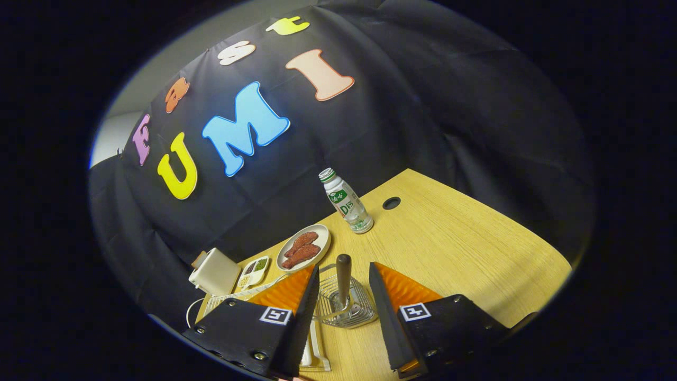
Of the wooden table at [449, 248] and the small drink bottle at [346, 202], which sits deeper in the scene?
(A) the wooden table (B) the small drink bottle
B
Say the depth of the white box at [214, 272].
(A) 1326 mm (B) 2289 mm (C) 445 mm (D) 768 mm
C
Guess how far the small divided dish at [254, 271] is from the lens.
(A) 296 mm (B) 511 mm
B
